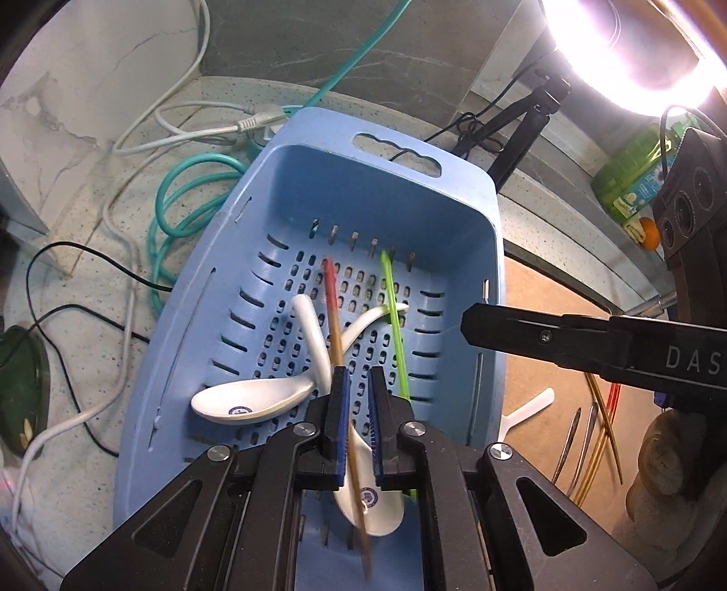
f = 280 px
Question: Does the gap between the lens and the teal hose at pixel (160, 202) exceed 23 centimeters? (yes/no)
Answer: No

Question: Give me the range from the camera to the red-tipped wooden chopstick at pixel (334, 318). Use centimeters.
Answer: 19.3 centimeters

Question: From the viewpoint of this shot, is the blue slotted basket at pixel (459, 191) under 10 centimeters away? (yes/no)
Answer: No

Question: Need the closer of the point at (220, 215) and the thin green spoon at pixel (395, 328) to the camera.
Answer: The point at (220, 215)

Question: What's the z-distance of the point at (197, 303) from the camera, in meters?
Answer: 0.129 meters

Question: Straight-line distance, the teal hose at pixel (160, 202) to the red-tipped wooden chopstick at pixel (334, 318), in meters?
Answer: 0.151 meters

